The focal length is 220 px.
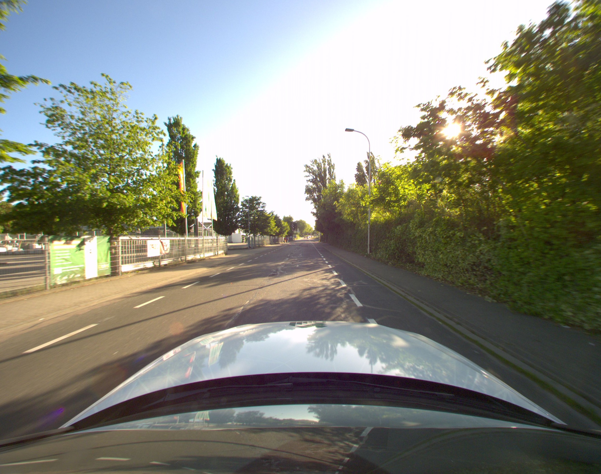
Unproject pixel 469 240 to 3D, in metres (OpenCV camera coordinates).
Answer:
(4.47, 0.12, 6.11)

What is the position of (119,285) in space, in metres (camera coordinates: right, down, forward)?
(-6.20, 1.64, 7.51)

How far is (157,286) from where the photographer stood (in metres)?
7.52

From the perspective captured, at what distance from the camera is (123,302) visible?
18.4 feet

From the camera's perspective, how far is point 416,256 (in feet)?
29.2

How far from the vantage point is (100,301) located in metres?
5.80

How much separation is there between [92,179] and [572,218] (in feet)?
40.6

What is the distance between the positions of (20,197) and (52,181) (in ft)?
4.48

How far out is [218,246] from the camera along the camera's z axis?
19318 millimetres

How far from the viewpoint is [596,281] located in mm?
3424

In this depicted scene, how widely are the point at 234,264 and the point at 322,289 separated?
27.9ft

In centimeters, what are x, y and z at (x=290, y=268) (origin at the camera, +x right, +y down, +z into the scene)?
(-66, 156, 1081)

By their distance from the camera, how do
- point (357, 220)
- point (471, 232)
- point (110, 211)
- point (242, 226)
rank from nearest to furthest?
1. point (471, 232)
2. point (110, 211)
3. point (357, 220)
4. point (242, 226)

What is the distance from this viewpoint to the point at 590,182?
11.2ft

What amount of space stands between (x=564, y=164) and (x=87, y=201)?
13.0m

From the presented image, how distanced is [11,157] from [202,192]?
17.3 metres

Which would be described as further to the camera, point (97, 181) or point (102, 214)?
point (102, 214)

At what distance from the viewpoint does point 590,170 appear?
3429 millimetres

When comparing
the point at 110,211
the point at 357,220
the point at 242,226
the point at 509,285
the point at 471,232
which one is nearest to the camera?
the point at 509,285

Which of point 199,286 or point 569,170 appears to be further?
point 199,286

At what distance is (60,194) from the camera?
875 centimetres

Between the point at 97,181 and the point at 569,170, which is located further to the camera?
the point at 97,181

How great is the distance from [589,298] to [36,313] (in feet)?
33.7
